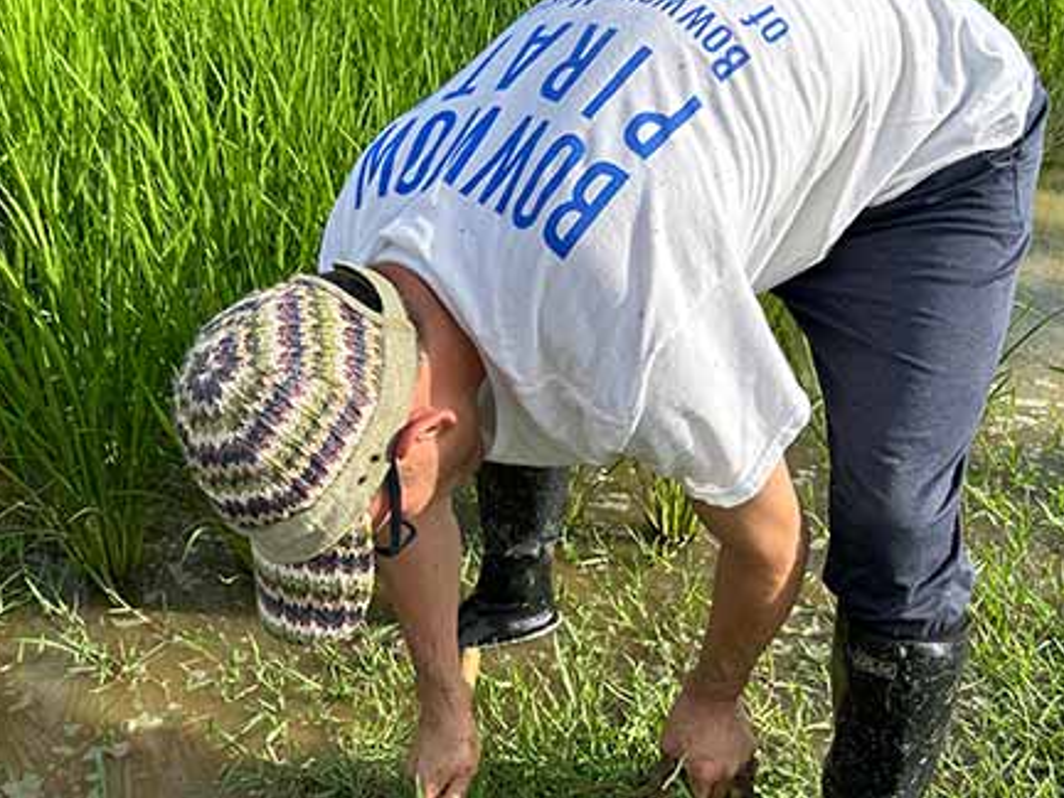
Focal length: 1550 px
Question: The length of the knit hat @ (299,437) is what? Roughly is fine.
Answer: 0.3 meters

Question: Can you tell whether the knit hat @ (299,437) is broader than 0.3 meters?
Answer: No

Question: distance from the white t-shirt @ (671,185) to the knit hat @ (299,437)? Roughly is fine.
Answer: 0.4 meters

Question: The white t-shirt @ (671,185) and the dark blue trousers @ (880,387): which one is nearer to the camera?
Answer: The white t-shirt

Question: How do the knit hat @ (299,437) and the black rubber boot @ (873,769) compare, which is closer to the camera?
Answer: The knit hat

